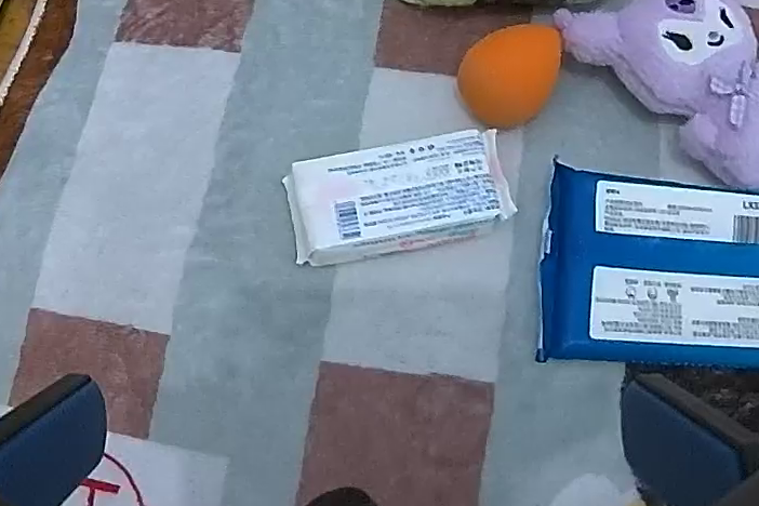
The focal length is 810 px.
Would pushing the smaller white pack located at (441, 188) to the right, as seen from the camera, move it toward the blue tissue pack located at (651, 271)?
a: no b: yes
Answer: b
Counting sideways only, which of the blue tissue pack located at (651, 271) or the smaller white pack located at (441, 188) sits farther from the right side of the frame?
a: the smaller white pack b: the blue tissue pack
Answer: a
